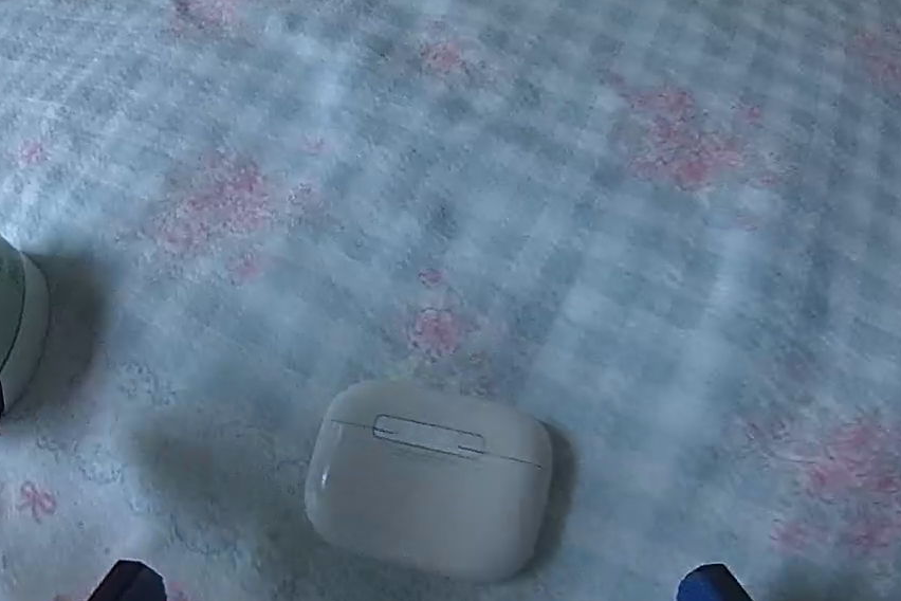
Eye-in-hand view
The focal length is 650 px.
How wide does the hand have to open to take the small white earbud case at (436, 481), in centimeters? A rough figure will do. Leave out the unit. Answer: 6
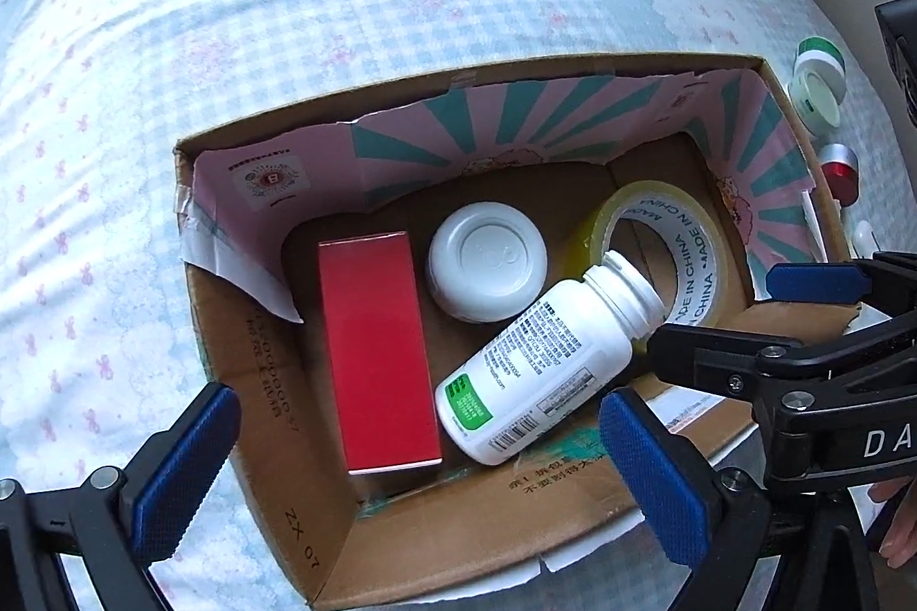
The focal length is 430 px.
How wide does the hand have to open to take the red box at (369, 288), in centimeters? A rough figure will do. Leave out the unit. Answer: 4
